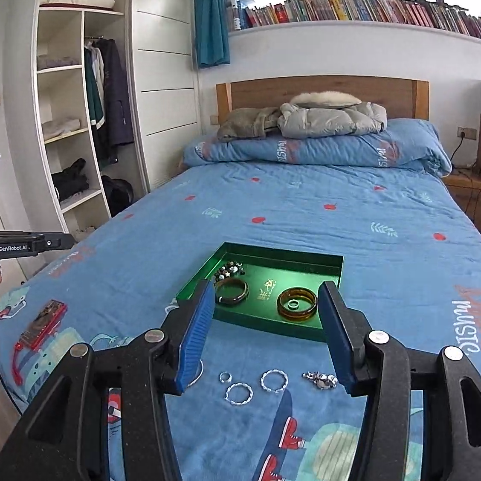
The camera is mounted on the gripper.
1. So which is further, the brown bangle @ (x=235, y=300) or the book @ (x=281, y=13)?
book
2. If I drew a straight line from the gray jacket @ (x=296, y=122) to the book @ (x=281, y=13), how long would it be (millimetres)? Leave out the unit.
1040
